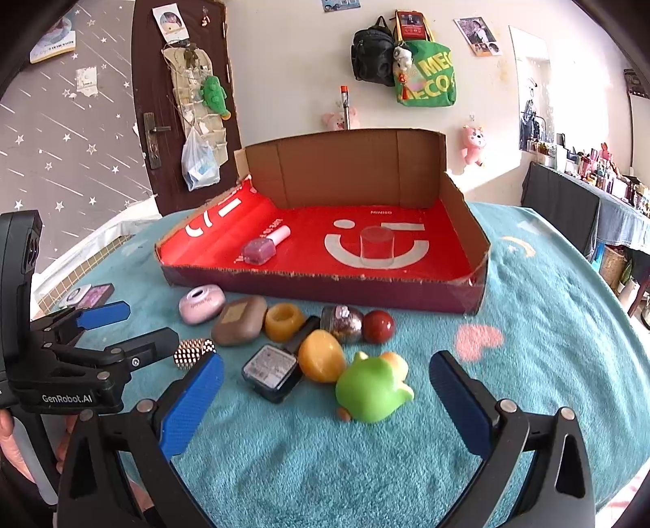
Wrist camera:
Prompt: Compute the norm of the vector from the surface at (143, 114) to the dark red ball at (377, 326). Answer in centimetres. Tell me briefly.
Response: Around 114.7 cm, point to point.

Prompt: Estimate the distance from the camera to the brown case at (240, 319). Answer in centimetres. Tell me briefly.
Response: It's 19.5 cm away.

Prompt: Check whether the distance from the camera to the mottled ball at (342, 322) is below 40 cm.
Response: yes

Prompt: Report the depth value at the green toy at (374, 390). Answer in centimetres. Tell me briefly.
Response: The green toy at (374, 390) sits about 12.9 cm away.

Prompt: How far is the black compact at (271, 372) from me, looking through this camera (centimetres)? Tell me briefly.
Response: It's roughly 15.7 cm from the lens.

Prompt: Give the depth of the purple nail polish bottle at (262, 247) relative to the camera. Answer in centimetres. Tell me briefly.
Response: Roughly 29.8 cm from the viewpoint.

